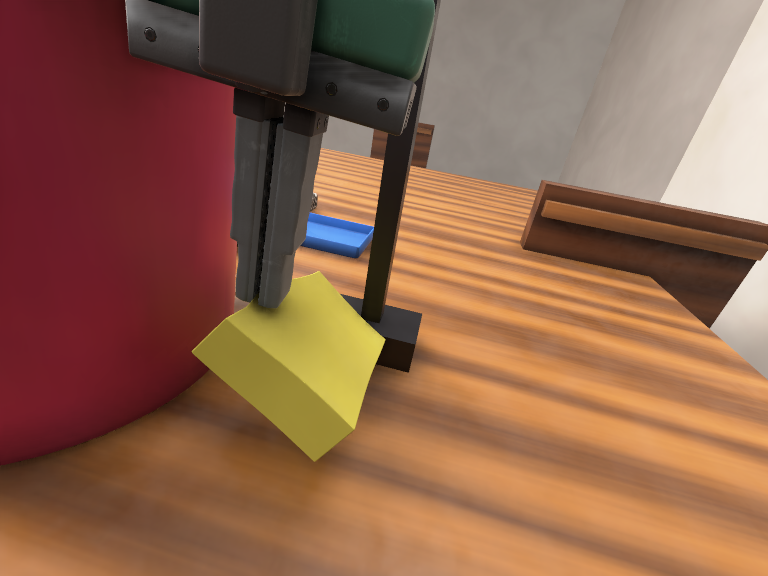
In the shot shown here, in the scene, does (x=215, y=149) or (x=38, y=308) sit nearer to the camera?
(x=38, y=308)

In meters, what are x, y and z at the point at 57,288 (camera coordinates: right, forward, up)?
(-0.170, 0.185, 0.000)

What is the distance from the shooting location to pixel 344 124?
418.4 cm

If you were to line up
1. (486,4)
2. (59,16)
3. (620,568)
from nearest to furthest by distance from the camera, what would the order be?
(59,16) < (620,568) < (486,4)

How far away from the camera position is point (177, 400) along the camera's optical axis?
282 mm

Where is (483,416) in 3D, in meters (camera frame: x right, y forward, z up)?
(0.089, 0.318, -0.115)

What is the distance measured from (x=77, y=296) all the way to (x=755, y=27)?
5.816ft

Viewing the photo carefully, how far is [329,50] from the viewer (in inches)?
5.21

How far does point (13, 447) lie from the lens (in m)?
0.215

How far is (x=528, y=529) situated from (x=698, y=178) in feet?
4.725

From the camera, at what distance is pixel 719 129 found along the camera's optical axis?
1141 mm

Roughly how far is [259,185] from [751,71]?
1580mm

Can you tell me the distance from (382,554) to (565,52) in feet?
14.639

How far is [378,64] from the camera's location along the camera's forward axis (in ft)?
0.435

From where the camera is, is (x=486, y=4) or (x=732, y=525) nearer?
(x=732, y=525)

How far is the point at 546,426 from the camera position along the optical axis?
1.047 ft

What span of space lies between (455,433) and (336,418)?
5.76 inches

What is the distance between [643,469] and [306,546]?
10.74 inches

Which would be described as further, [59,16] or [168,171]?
[168,171]

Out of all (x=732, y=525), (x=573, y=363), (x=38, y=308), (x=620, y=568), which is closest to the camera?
(x=38, y=308)

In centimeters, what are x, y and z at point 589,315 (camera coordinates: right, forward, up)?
(30.6, 53.2, -4.1)

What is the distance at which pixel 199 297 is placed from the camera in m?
0.268

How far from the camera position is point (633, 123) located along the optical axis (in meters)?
1.839
